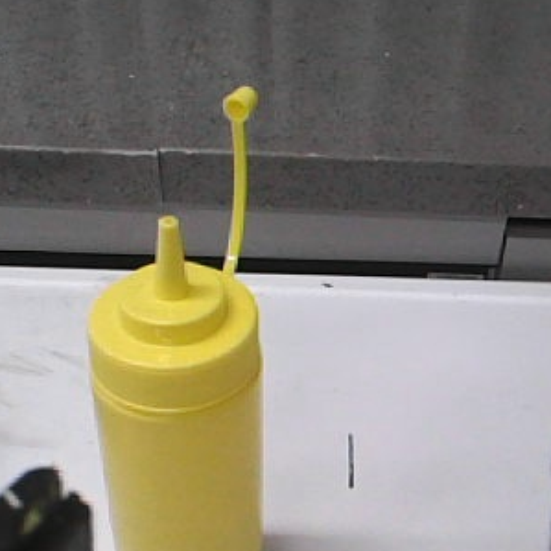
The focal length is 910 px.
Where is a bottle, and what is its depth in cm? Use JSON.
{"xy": [175, 327], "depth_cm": 30.1}
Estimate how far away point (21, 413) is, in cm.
50.3
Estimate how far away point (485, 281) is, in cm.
61.5
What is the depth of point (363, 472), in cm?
47.6
